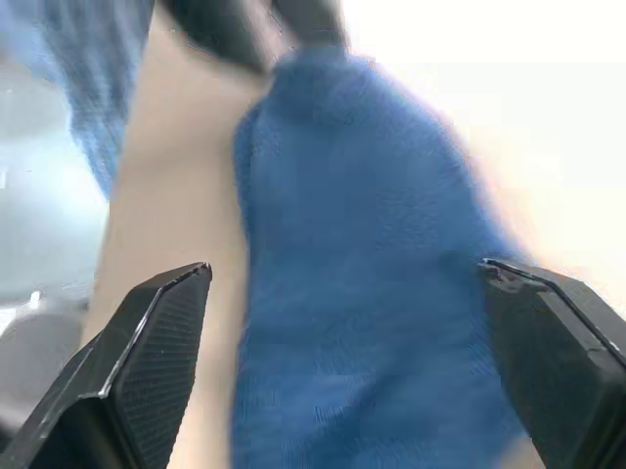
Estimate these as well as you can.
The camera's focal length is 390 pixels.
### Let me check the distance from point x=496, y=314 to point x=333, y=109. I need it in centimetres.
9.2

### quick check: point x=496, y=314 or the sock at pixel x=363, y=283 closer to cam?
point x=496, y=314

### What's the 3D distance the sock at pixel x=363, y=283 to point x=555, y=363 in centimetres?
6.1

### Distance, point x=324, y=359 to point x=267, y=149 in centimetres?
7.6

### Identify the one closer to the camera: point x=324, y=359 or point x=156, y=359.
point x=156, y=359

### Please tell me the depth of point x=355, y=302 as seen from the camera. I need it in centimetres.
11.9

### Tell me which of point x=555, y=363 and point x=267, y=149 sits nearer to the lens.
point x=555, y=363

